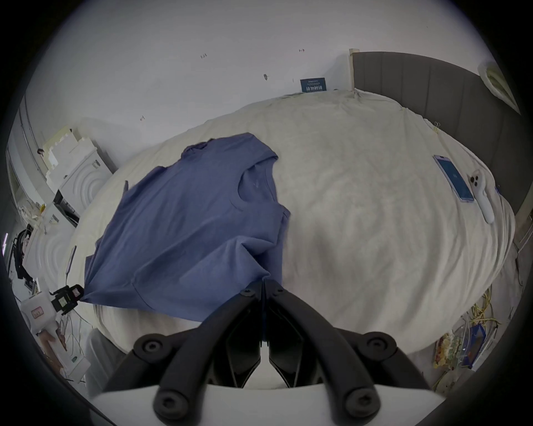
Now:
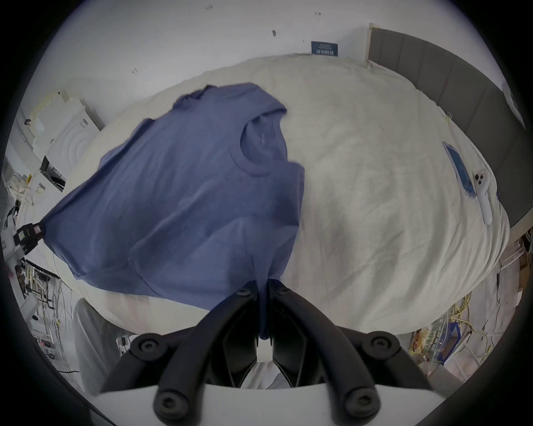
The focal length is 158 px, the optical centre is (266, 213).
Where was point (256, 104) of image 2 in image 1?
[252, 154]
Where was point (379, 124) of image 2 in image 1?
[367, 158]
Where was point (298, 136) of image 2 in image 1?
[291, 185]
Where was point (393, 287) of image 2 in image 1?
[386, 314]
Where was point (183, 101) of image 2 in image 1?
[189, 151]
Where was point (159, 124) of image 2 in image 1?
[170, 173]
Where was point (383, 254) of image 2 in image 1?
[373, 285]
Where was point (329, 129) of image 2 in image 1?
[318, 174]
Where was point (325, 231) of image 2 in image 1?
[317, 271]
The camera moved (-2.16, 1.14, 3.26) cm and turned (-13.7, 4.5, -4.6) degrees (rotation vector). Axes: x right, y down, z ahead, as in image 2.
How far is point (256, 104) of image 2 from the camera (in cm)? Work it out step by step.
Same point in image 1: (252, 154)
Lens distortion: too large to triangulate
Depth ~ 28.2 cm
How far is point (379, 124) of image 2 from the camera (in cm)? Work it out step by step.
Same point in image 1: (367, 158)
Lens distortion: too large to triangulate
Depth ~ 23.3 cm
